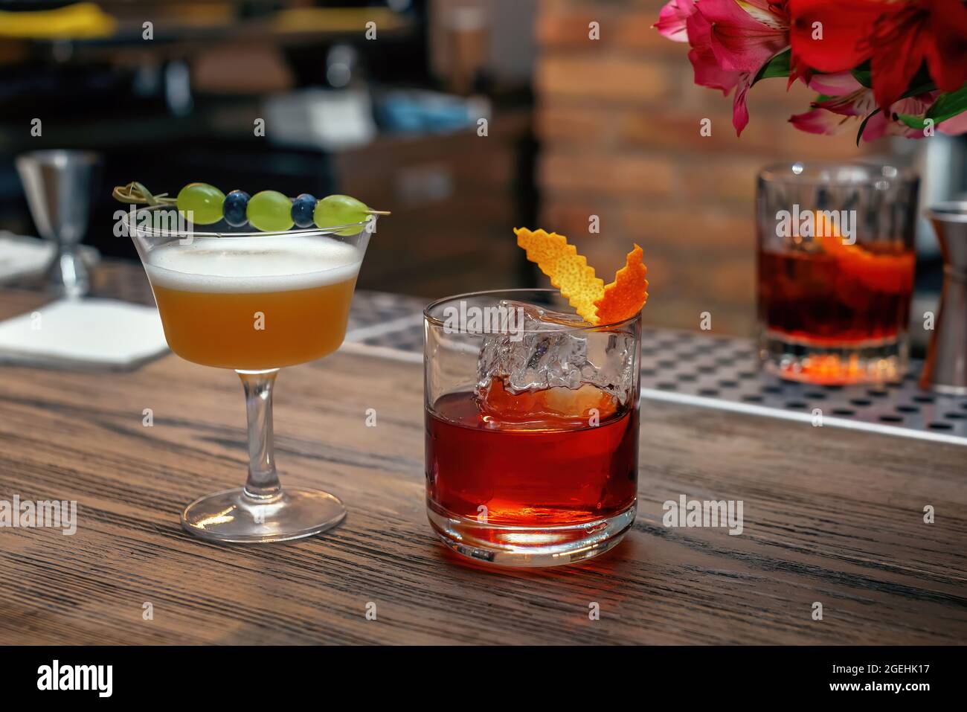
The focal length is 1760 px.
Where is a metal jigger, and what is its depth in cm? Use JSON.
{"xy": [61, 211], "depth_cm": 111.6}
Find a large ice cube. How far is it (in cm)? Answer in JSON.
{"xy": [556, 356], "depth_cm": 64.0}
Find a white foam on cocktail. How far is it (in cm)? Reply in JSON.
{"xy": [254, 264], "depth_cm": 66.5}
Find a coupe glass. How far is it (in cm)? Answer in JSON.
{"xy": [251, 340], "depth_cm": 67.6}
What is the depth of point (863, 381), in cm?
88.1
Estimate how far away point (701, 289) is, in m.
1.513
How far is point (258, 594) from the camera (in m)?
0.641
